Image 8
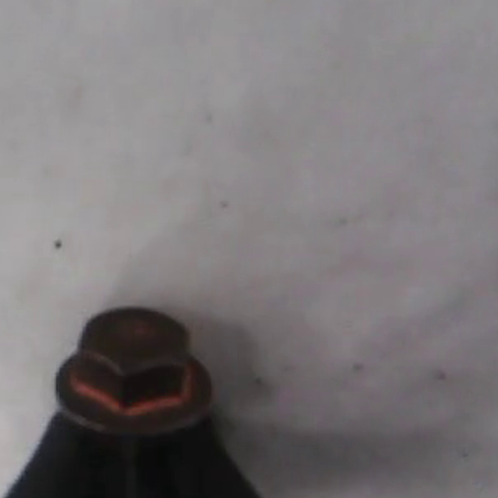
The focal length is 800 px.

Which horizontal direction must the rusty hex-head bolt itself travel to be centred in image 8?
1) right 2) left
1
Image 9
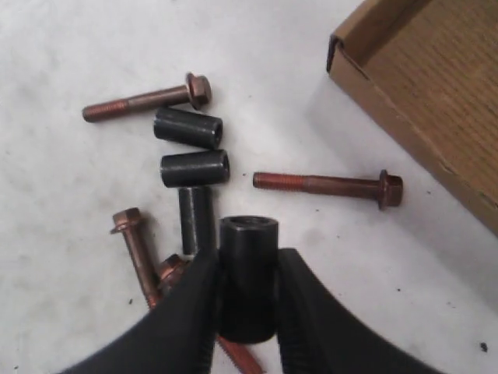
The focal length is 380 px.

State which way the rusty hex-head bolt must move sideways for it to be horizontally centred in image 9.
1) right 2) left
1
